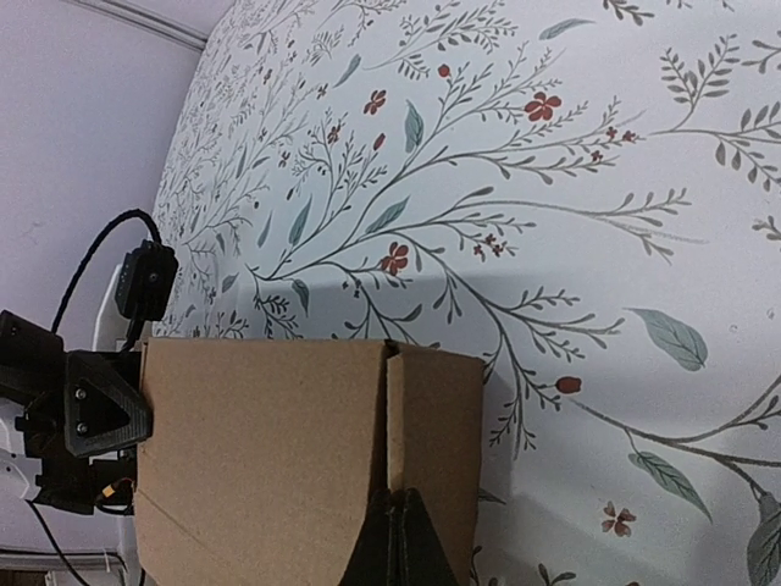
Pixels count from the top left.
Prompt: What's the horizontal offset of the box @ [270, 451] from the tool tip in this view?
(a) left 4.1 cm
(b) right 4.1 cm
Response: a

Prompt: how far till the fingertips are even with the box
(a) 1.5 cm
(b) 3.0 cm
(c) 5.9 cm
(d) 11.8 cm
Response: b

